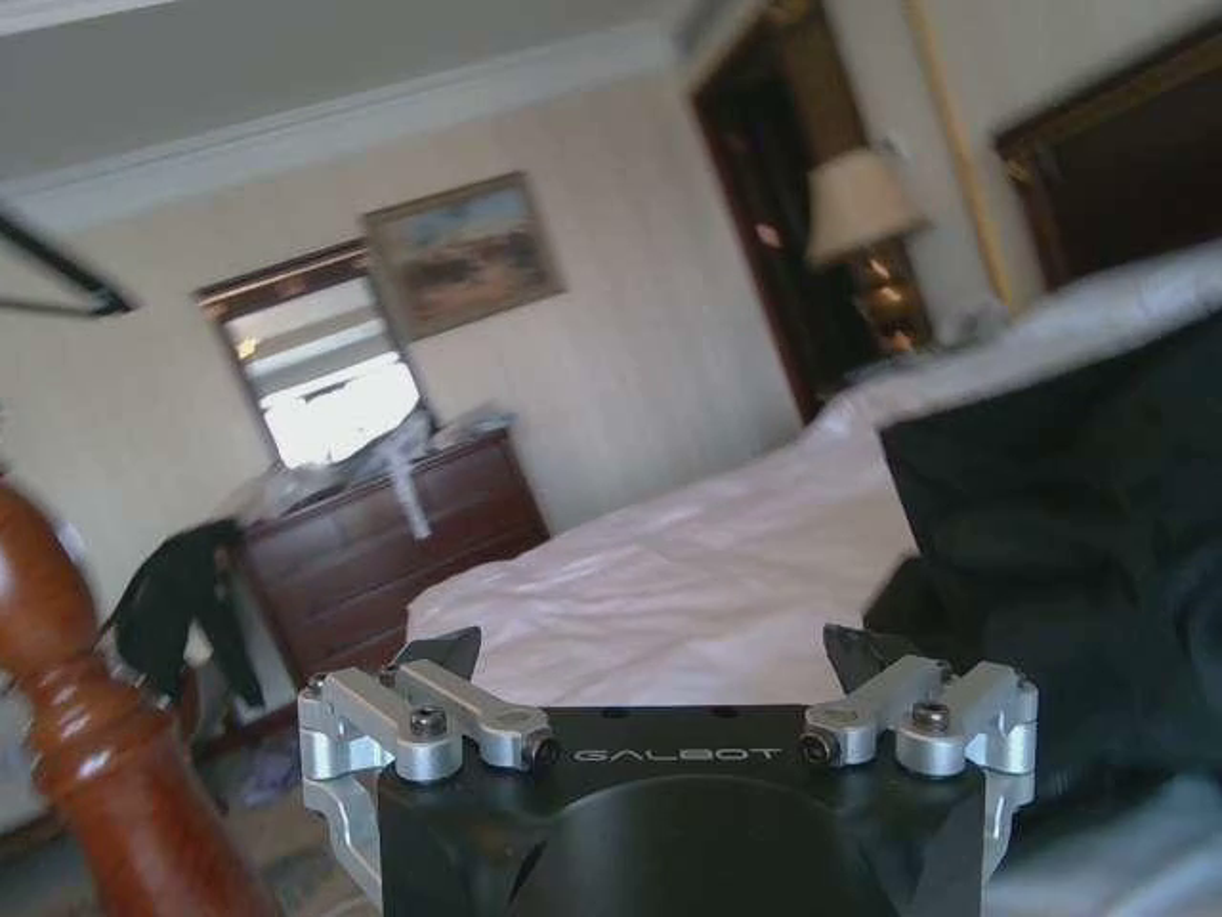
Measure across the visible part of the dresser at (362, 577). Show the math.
True span ≈ 114.3 cm
Edge pixels: (266, 616), (537, 507)
Apparent span = √((537 - 266)² + (616 - 507)²) = 292 px
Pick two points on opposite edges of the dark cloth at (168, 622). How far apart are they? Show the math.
True span ≈ 42.3 cm
Edge pixels: (116, 629), (235, 614)
Apparent span = √((235 - 116)² + (629 - 614)²) = 120 px
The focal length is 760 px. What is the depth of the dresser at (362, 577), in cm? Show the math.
Distance = focal length · true span / apparent span = 760 · 114.3 / 292 = 297.5 cm
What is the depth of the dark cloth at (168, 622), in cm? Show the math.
Distance = focal length · true span / apparent span = 760 · 42.3 / 120 = 267.9 cm
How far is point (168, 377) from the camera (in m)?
3.227
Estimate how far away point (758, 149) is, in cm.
380.7
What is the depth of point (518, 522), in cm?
317.4
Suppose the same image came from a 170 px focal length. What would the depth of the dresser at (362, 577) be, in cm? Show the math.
Distance = focal length · true span / apparent span = 170 · 114.3 / 292 = 66.5 cm
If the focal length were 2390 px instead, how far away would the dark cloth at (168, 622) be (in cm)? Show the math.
Distance = focal length · true span / apparent span = 2390 · 42.3 / 120 = 842.5 cm
